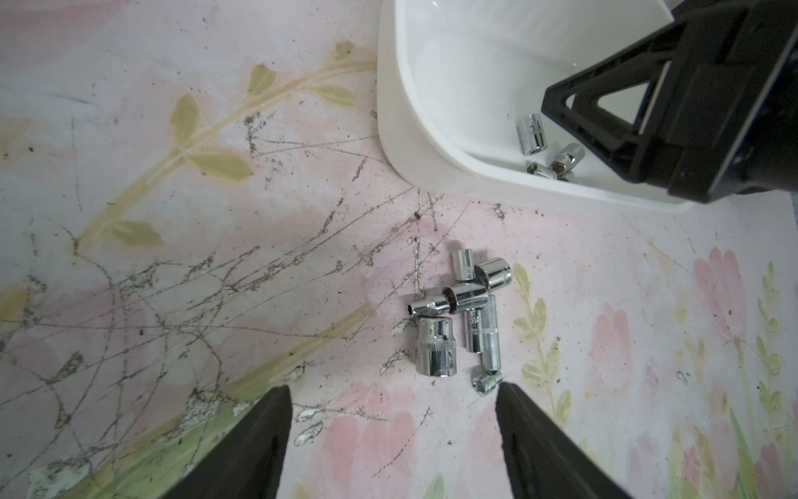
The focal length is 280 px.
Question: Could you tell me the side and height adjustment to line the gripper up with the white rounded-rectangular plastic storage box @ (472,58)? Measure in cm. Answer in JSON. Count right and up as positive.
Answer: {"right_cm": 6.0, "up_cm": 11.0}

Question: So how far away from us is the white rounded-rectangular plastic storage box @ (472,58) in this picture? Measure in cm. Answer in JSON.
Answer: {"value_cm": 21.5}

